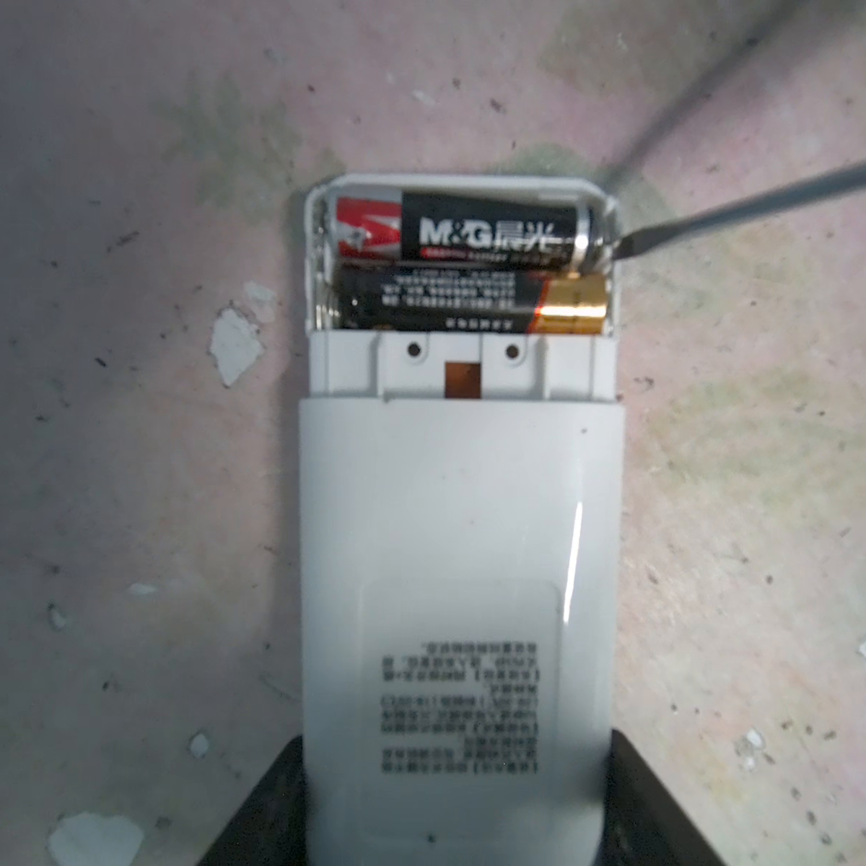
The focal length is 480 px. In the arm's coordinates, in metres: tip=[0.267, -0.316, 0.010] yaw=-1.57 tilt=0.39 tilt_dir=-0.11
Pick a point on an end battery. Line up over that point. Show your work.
End battery: at (391, 299)
Where the gripper would land: (446, 740)
Offset right in the image ≈ -0.010 m
Offset up in the image ≈ 0.077 m
Image right, in the arm's axes = (cos(yaw), sin(yaw)) = (cos(-1.57), sin(-1.57)) = (0.001, -1.000)
Image up, in the arm's axes = (-sin(yaw), cos(yaw)) = (1.000, 0.001)
Move = offset right * image right + offset up * image up = -0.010 * (0.001, -1.000) + 0.077 * (1.000, 0.001) = (0.077, 0.010) m
New position = tip + move = (0.267, -0.316) + (0.077, 0.010) = (0.344, -0.306) m
Distance to move = sqrt(0.077^2 + 0.010^2) = 0.078 m
Already lined up (within 0.02 m)? 0.078 >= 0.02, so no
